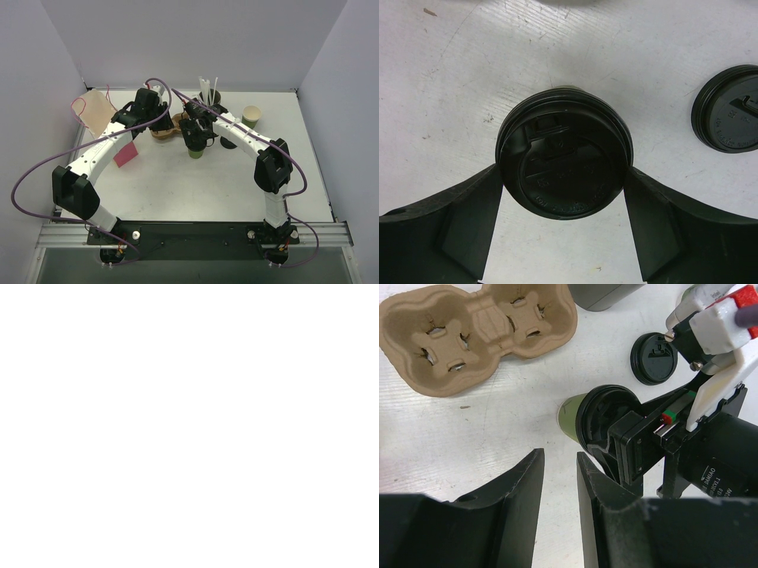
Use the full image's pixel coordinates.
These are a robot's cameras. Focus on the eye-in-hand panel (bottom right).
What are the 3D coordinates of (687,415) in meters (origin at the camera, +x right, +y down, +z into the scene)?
(0.073, -0.008, 0.141)

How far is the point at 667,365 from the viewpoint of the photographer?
15.93 inches

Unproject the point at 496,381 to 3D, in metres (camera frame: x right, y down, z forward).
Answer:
(-0.097, -0.065, 0.320)

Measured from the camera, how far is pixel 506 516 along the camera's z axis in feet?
0.21

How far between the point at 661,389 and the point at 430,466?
39.6 centimetres

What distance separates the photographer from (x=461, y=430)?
1.021 feet

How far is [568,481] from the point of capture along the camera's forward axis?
0.38m

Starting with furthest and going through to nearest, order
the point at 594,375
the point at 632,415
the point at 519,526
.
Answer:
the point at 594,375 > the point at 632,415 > the point at 519,526

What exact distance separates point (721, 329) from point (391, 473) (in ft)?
1.17

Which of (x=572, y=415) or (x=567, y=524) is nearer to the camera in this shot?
(x=572, y=415)

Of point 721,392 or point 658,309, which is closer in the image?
point 721,392

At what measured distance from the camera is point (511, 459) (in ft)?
1.12

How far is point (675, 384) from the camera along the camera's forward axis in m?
0.44

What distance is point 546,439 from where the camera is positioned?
0.36m

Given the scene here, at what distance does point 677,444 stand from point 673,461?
16 mm

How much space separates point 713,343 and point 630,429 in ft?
0.20

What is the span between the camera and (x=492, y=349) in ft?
0.88

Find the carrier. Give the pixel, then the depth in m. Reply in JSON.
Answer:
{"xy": [476, 334], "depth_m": 0.257}
